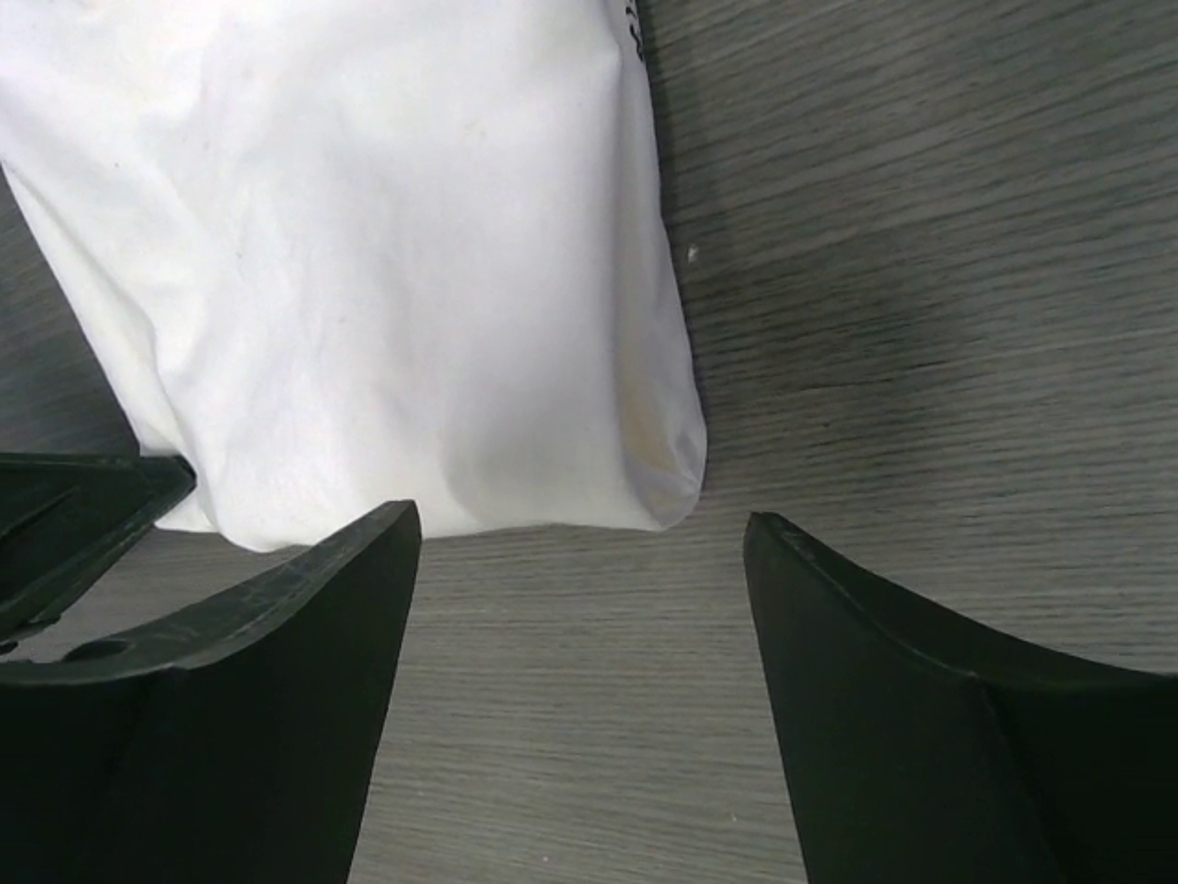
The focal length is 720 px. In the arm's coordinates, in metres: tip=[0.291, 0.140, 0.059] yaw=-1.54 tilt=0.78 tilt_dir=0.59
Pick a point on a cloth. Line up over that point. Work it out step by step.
Cloth: at (350, 234)
Spot straight below the gripper: (610, 507)
Offset right in the image ≈ -0.067 m
Offset up in the image ≈ 0.060 m
Image right, in the arm's axes = (cos(yaw), sin(yaw)) = (cos(-1.54), sin(-1.54)) = (0.031, -1.000)
Image up, in the arm's axes = (-sin(yaw), cos(yaw)) = (1.000, 0.031)
Move = offset right * image right + offset up * image up = -0.067 * (0.031, -1.000) + 0.060 * (1.000, 0.031) = (0.058, 0.069) m
New position = tip + move = (0.291, 0.140) + (0.058, 0.069) = (0.349, 0.209) m
Length of the move = sqrt(0.058^2 + 0.069^2) = 0.090 m
Lined up to begin with (within 0.02 m)? 0.090 >= 0.02, so no
